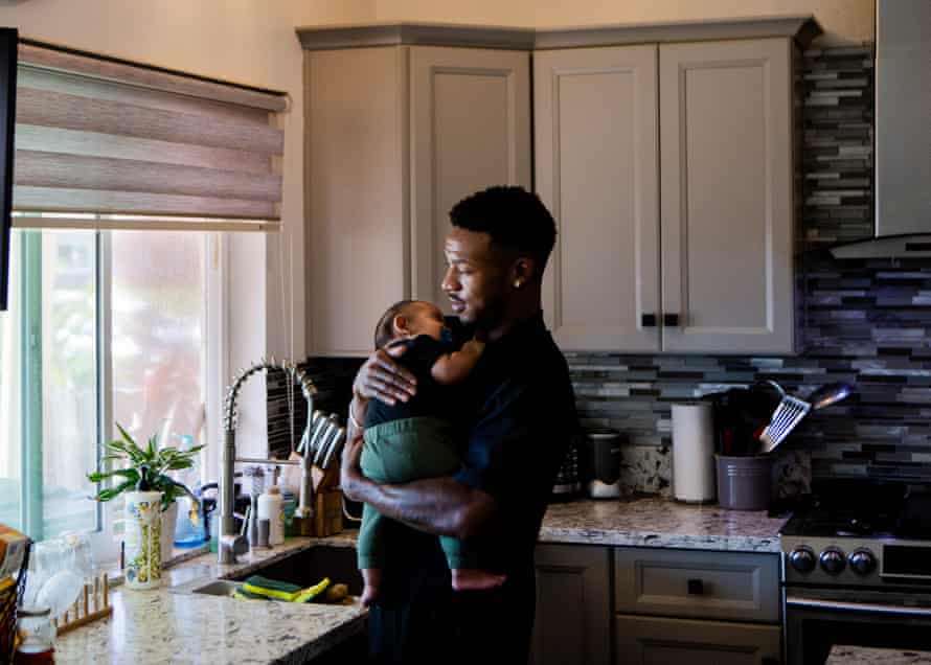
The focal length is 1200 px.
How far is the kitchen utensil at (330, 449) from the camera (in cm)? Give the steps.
Opposite edges: (345, 429), (321, 468)
Actual size ≈ 12.4 cm
Apparent size = sqrt((345 - 321)^2 + (468 - 429)^2) = 46 px
Distance from the camera = focal length * actual size / apparent size = 1200 * 12.4 / 46 = 323.5 cm
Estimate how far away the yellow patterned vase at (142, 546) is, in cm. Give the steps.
Opposite edges: (143, 491), (142, 588)
Actual size ≈ 22.0 cm
Apparent size = sqrt((143 - 142)^2 + (588 - 491)^2) = 97 px
Distance from the camera = focal length * actual size / apparent size = 1200 * 22.0 / 97 = 272.2 cm
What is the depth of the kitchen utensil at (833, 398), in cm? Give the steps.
Opposite edges: (809, 402), (852, 386)
Actual size ≈ 13.5 cm
Apparent size = sqrt((852 - 809)^2 + (402 - 386)^2) = 46 px
Distance from the camera = focal length * actual size / apparent size = 1200 * 13.5 / 46 = 352.2 cm
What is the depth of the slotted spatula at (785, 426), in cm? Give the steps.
Opposite edges: (800, 398), (764, 452)
Actual size ≈ 19.2 cm
Apparent size = sqrt((800 - 764)^2 + (452 - 398)^2) = 65 px
Distance from the camera = focal length * actual size / apparent size = 1200 * 19.2 / 65 = 354.5 cm
